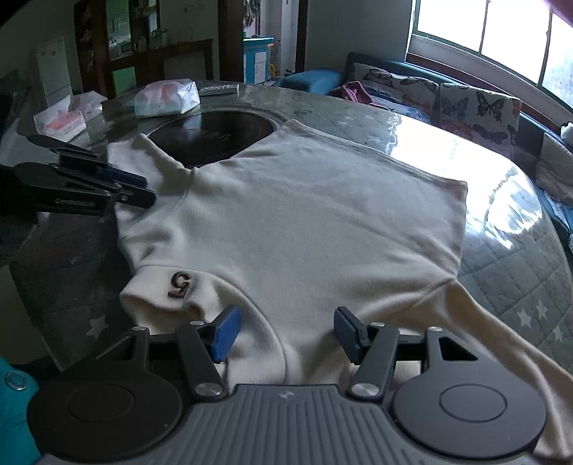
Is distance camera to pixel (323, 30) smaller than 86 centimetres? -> no
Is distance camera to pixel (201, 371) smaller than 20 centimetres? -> yes
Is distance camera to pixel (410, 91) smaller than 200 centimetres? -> yes
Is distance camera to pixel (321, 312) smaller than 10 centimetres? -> no
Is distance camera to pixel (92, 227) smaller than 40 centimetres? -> yes
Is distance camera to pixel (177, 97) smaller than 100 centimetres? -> yes
